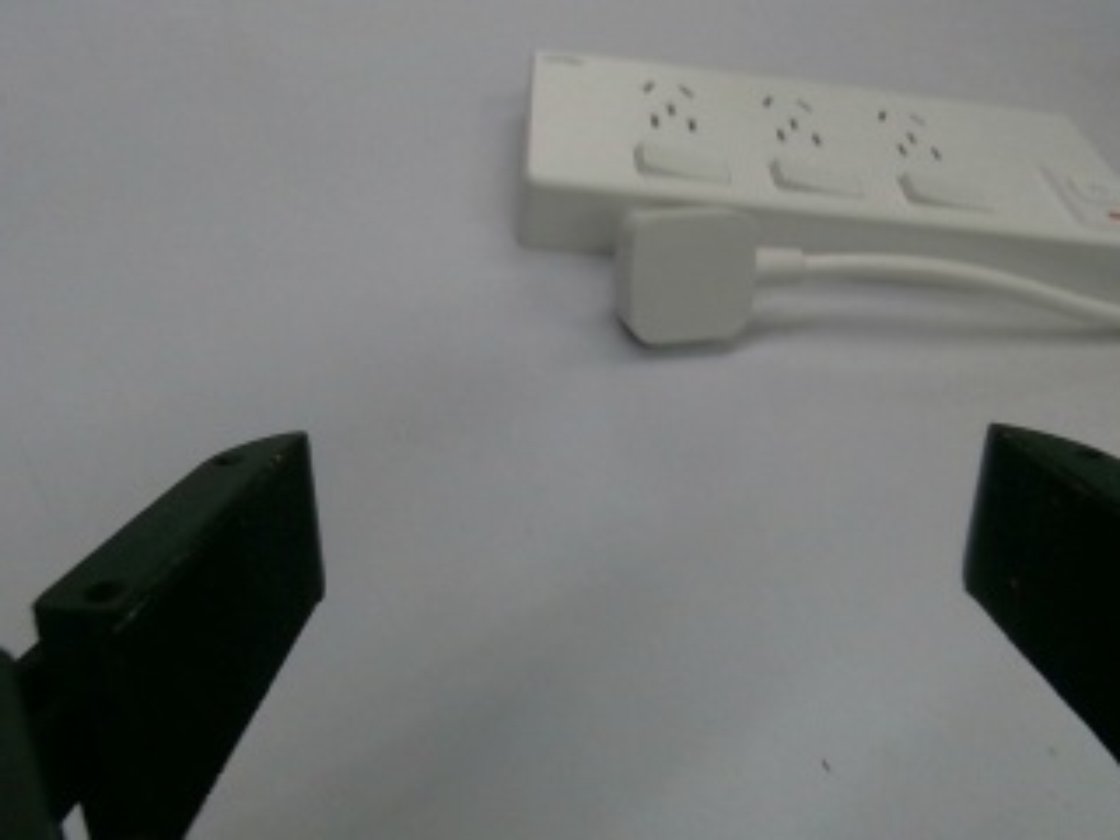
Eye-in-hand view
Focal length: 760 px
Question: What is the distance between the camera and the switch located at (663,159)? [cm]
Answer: 23.6 cm.

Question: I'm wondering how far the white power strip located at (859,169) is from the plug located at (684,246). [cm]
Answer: 8.9 cm.

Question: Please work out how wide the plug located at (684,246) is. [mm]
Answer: 38 mm.

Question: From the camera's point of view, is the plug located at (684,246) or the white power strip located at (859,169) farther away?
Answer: The white power strip.

